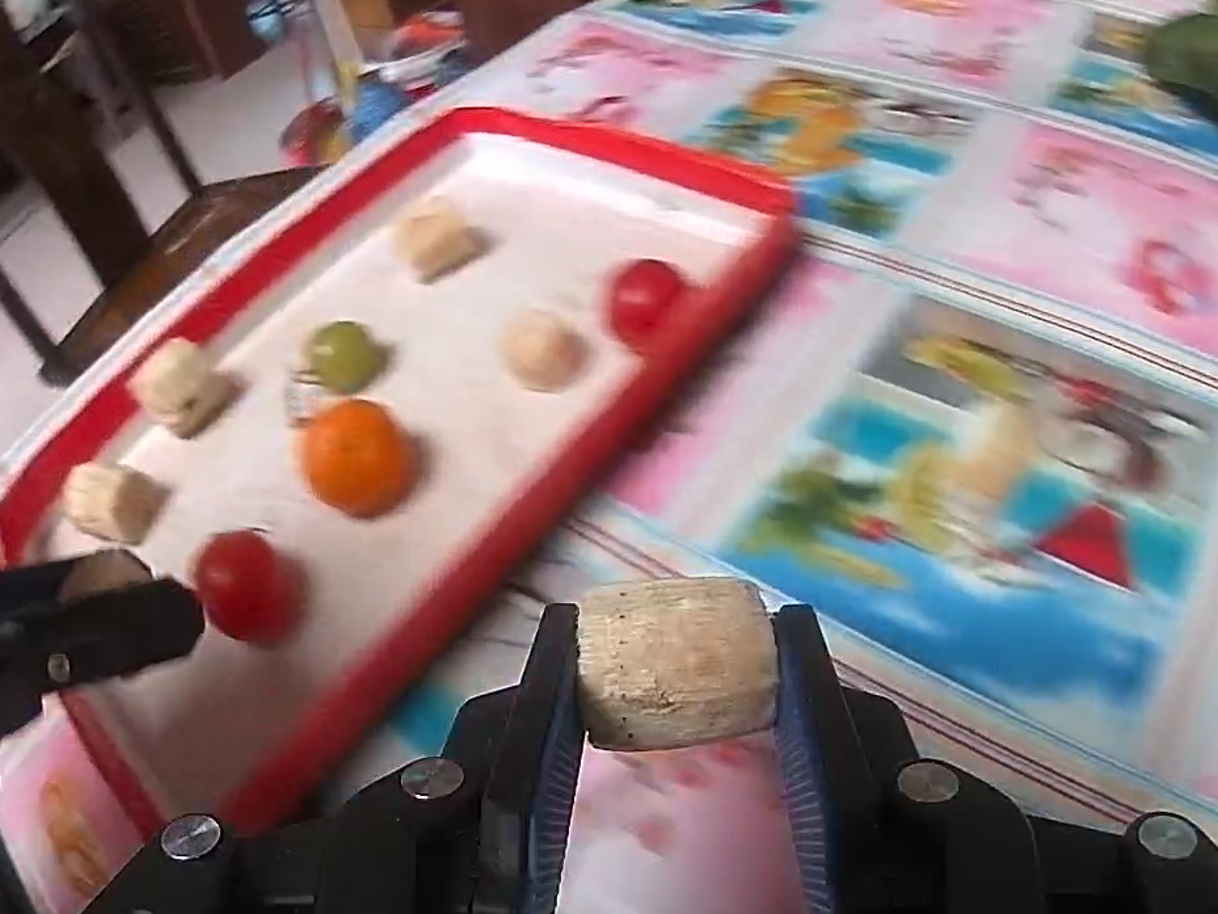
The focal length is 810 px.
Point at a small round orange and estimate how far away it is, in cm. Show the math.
Pixel: (358, 462)
Edges: (319, 410), (393, 508)
Apparent span = sqrt((393 - 319)**2 + (508 - 410)**2) = 123 px
Actual span ~ 3.8 cm
Distance = focal length * actual span / apparent span = 810 * 3.8 / 123 = 25.0 cm
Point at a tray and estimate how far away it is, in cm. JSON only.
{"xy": [234, 729], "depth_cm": 19.8}
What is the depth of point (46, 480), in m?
0.26
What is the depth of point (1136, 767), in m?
0.16
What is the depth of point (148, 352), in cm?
28.7
